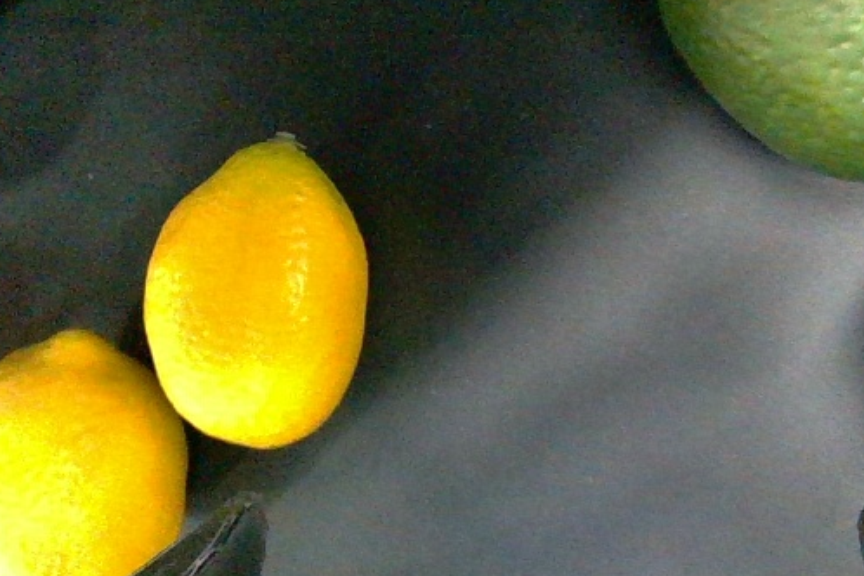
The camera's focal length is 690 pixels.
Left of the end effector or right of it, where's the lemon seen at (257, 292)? left
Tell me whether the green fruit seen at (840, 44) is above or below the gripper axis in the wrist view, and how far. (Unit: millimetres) up 57 mm
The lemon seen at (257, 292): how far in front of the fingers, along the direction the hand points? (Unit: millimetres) ~78 mm
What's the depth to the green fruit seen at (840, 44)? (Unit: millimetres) ~140 mm
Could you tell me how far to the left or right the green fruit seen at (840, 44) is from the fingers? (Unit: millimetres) right 61 mm
